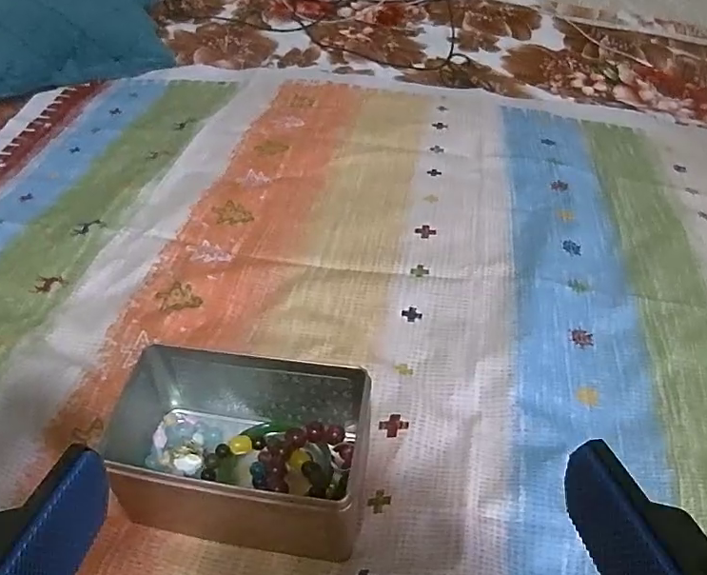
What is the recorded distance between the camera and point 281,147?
26.70 inches

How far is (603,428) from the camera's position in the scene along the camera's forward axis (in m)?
0.380

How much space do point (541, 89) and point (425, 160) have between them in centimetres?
32.7

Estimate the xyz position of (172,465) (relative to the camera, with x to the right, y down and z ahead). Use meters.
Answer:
(-0.115, 0.113, 0.349)

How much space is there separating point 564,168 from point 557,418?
378 mm

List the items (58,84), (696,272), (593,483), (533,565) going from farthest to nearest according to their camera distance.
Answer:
(58,84), (696,272), (533,565), (593,483)

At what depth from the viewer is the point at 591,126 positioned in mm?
764

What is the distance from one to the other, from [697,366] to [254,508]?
1.198 feet

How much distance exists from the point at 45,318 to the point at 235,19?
78.3 cm

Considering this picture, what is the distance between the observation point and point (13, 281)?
491 mm

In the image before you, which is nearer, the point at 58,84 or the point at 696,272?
the point at 696,272

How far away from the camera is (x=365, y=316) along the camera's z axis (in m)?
0.468

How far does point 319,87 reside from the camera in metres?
0.821

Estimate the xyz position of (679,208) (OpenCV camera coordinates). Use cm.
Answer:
(38.2, -9.3, 60.7)

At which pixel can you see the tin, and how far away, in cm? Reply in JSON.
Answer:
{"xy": [244, 519], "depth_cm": 28.9}

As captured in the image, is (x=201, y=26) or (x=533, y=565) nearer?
(x=533, y=565)

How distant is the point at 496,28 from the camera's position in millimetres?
960

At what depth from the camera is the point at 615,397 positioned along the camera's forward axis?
0.402 m
